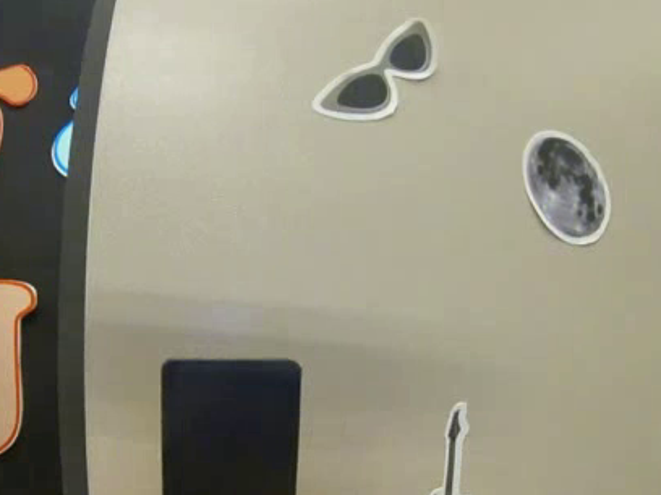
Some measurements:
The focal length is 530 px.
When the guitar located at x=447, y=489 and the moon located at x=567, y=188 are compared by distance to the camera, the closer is the guitar.
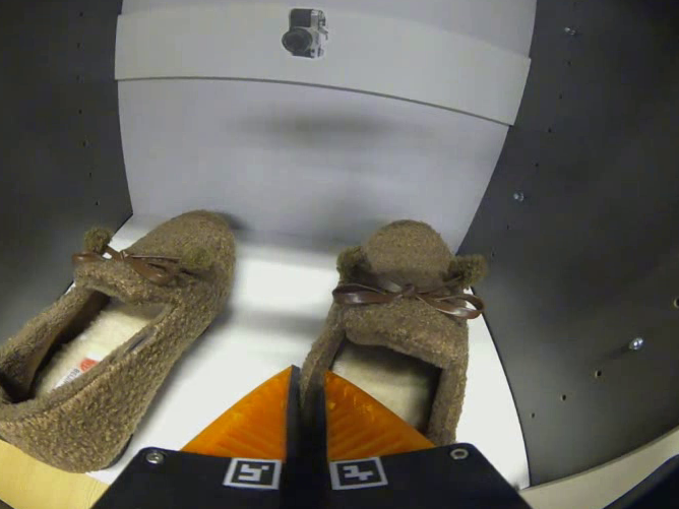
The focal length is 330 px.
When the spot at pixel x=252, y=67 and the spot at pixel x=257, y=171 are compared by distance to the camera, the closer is the spot at pixel x=252, y=67.
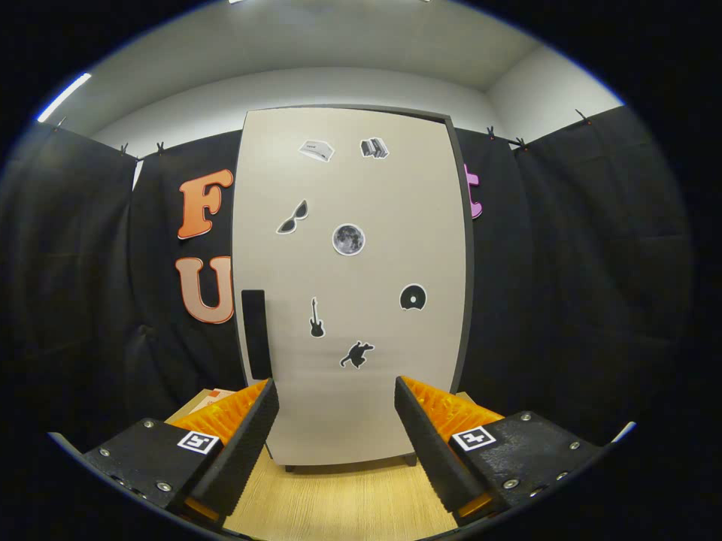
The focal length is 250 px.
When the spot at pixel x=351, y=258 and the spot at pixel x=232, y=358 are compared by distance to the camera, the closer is the spot at pixel x=351, y=258.
